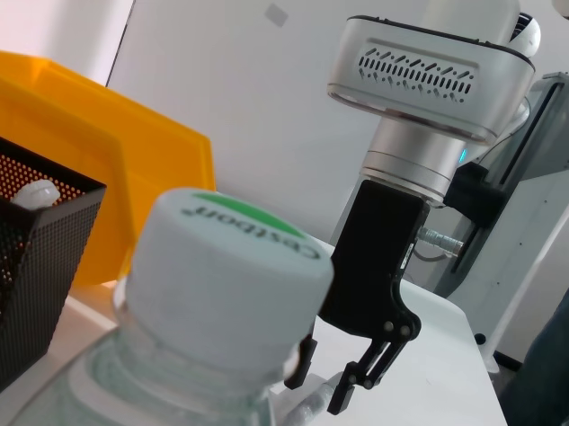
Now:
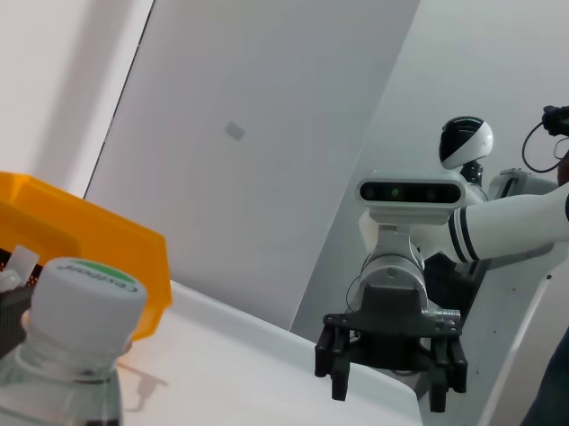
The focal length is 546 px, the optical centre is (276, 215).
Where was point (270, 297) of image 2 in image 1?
[309, 206]
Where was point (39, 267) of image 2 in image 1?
[76, 174]
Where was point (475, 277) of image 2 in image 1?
[506, 187]
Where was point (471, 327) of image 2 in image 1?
[495, 239]
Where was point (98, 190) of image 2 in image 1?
[120, 82]
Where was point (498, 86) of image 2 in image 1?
out of view
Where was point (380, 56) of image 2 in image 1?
out of view
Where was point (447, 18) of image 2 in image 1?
out of view
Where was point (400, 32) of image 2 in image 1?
out of view
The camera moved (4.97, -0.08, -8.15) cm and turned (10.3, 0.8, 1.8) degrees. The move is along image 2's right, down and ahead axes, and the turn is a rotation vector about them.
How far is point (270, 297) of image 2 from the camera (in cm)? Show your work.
In image 1: (309, 206)
Lens distortion: small
Without the rotation = (309, 206) rotated by (-10.3, -0.8, -1.8) degrees = (303, 304)
Shift in x = 303 - 270 = 33 px
Pixels from centre = 303 - 276 = 27 px
Depth = (focal length * move right - pixels from centre * move ahead) / shift = (546 * 4.97 - 27 * (-8.15)) / 33 = (2713.62 - (-220.05)) / 33 = 2933.67 / 33 = 88.9 cm
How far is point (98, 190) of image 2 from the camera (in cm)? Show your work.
In image 1: (120, 82)
Lens distortion: small
Without the rotation = (120, 82) rotated by (-10.3, -0.8, -1.8) degrees = (113, 187)
Shift in x = 113 - 98 = 15 px
Pixels from centre = 113 - 276 = -163 px
Depth = (focal length * move right - pixels from centre * move ahead) / shift = (546 * 4.97 - (-163) * (-8.15)) / 15 = (2713.62 - 1328.45) / 15 = 1385.17 / 15 = 92.3 cm
